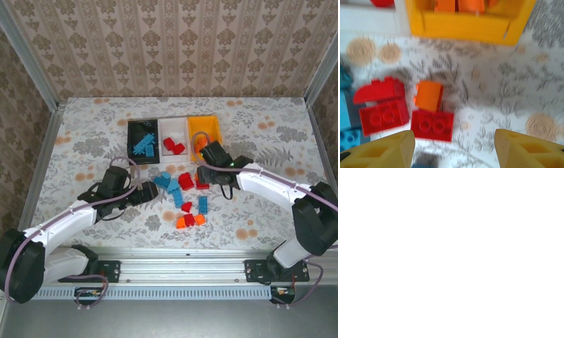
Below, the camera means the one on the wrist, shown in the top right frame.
* **the orange-yellow bin seen at (466,26) vertical alignment error from the gripper's centerline, hand camera (millimeters):** 66 up
* **the orange brick seen at (429,95) left/right of gripper:** left
* **left or right from the fingertips to the red brick seen at (432,125):** left
* **required lateral move for the orange-yellow bin seen at (466,26):** right
* **forward TCP travel left to the orange brick seen at (429,95) (millimeters):** 62
* **estimated depth of the orange-yellow bin seen at (466,26) (millimeters):** 146
